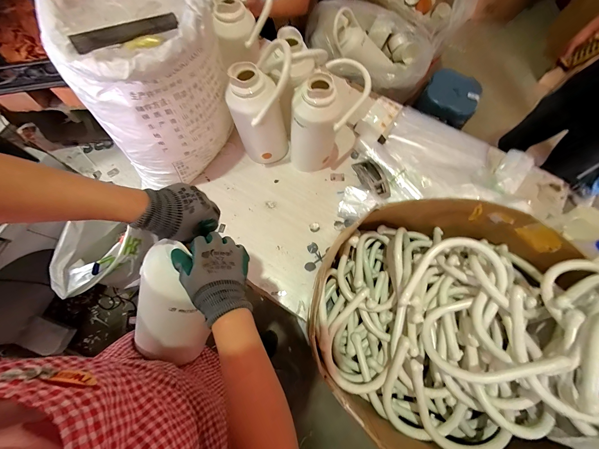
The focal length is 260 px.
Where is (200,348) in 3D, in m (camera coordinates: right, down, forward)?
(-0.239, 0.300, 0.625)

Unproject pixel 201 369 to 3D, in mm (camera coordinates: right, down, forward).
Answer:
(-230, 342, 610)

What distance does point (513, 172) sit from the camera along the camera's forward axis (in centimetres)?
102.5

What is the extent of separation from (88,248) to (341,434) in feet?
5.14

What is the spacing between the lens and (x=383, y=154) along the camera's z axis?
103.4 centimetres

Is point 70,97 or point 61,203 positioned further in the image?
point 70,97

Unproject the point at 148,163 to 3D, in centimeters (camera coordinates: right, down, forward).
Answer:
(-49.4, -19.9, 84.8)

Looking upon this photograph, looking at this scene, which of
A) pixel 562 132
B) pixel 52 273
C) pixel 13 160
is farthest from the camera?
pixel 562 132

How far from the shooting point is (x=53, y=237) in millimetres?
1062

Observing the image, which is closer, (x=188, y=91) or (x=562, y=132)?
(x=188, y=91)

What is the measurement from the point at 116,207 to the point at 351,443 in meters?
1.57

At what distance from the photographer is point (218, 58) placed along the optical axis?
762mm

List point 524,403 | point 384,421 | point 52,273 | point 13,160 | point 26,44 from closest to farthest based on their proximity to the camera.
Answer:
point 13,160 → point 524,403 → point 384,421 → point 26,44 → point 52,273

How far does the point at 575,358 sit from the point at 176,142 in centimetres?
103.7

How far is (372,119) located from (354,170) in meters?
0.25

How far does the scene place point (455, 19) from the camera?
4.681ft

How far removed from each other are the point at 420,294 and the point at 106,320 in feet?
5.47

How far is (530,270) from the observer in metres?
0.71

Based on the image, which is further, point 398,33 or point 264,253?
point 398,33

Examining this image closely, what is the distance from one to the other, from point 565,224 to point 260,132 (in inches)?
41.29

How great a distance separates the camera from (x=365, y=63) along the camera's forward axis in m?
1.38

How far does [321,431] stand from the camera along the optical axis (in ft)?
4.40

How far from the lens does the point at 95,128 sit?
1040mm
